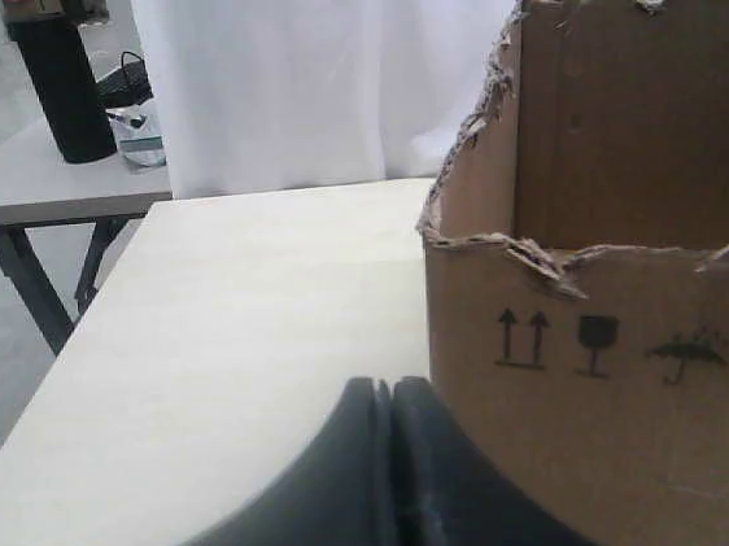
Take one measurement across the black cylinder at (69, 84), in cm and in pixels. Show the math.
True size ≈ 6.7 cm
Edge pixels: (39, 97), (92, 76)
Apparent size = √((92 - 39)² + (97 - 76)²) = 57 px
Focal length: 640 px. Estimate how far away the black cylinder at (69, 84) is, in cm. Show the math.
Distance from the camera = focal length × true size / apparent size = 640 × 6.7 / 57 = 75.2 cm
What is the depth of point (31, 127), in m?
0.98
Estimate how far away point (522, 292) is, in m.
0.16
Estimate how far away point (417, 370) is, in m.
0.42
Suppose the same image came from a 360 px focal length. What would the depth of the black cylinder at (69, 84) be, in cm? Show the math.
Distance from the camera = focal length × true size / apparent size = 360 × 6.7 / 57 = 42.3 cm
